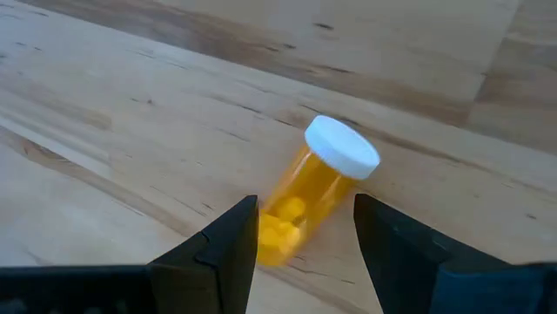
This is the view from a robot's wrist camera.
The distance from the camera to the white cap @ column 342, row 146 is 90 millimeters.
The gripper is lined up with the white cap @ column 342, row 146 once it moves 8 millimeters to the right and 27 millimeters up.
For the fingers to line up with the orange medicine bottle @ column 306, row 200, the hand should shift 2 millimeters to the left.
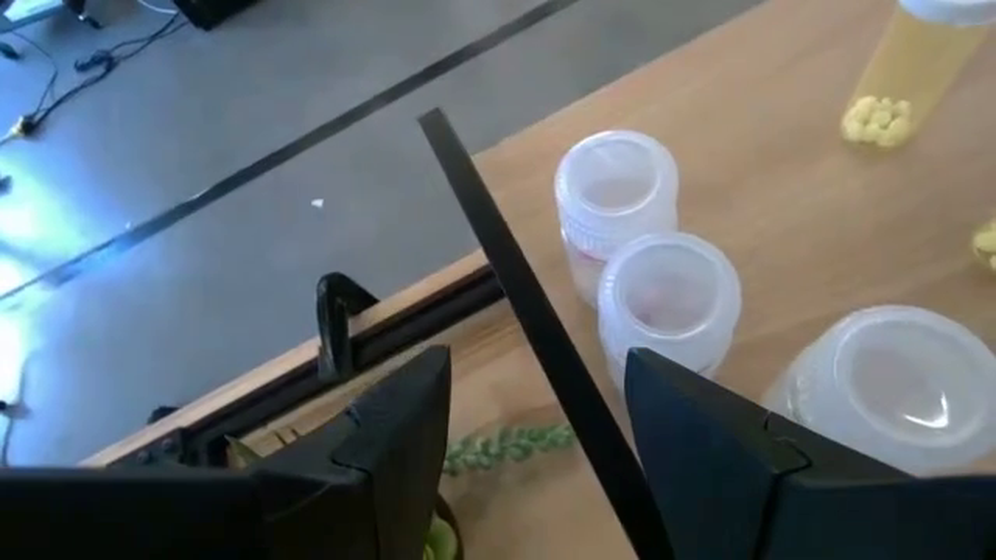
The distance from the camera to the yellow bottle @ column 901, row 70 is 152 millimeters.
The gripper is lined up with the yellow bottle @ column 901, row 70 once it moves 112 millimeters to the right and 65 millimeters up.
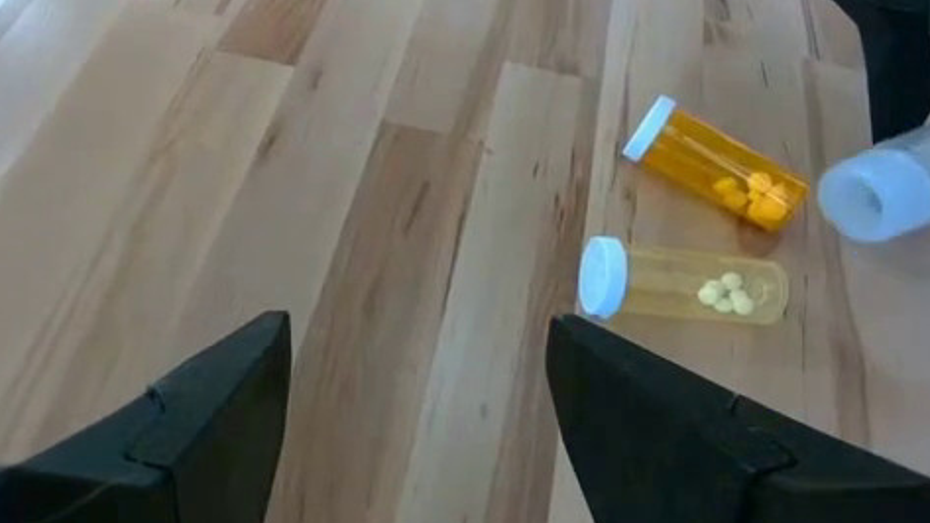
The distance from the camera to the orange bottle @ column 718, row 175 is 240 millimeters.
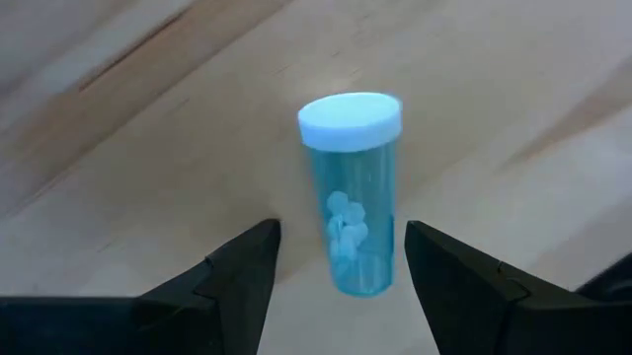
The distance from the camera to the green-blue bottle @ column 352, row 206 is 112 millimeters.
